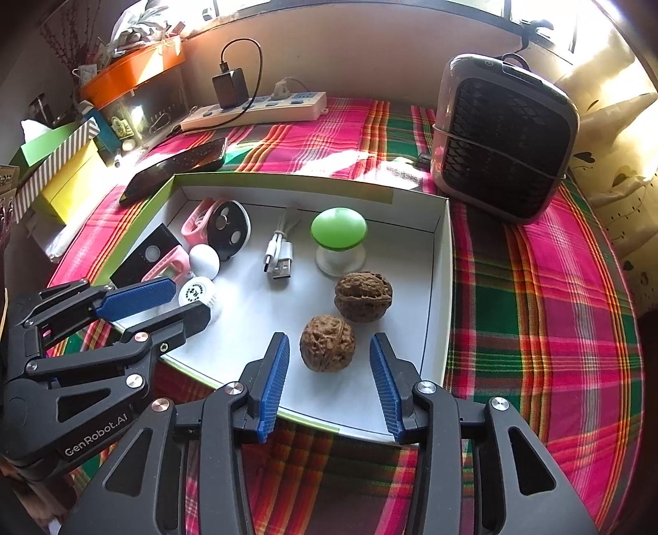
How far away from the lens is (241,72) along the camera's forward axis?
0.293 metres

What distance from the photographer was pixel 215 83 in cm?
28.5

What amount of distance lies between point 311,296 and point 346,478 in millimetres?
109

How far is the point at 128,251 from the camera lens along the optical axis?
0.165m

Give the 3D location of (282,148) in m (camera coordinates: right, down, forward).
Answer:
(-0.052, -0.148, 0.265)

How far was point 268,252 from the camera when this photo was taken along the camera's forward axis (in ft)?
0.512

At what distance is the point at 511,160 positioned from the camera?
0.444ft

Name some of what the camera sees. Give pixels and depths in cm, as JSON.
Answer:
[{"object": "plaid tablecloth", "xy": [534, 313], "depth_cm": 13.6}, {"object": "green-rimmed tray", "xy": [446, 264], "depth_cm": 12.8}, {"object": "heater", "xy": [506, 144], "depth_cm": 13.0}]

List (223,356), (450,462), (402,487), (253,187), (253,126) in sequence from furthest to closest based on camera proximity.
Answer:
1. (253,126)
2. (253,187)
3. (223,356)
4. (402,487)
5. (450,462)

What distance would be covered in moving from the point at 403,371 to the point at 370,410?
0.048 metres

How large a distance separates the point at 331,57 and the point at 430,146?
0.889 ft

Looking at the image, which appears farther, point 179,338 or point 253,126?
point 253,126

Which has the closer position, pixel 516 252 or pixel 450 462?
pixel 450 462

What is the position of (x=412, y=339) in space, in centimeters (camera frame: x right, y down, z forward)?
(4.9, 3.6, 13.6)

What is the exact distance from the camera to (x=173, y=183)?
0.199m

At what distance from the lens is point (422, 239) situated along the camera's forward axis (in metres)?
0.173

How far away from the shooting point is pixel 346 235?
0.465 ft

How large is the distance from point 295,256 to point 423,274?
0.288ft
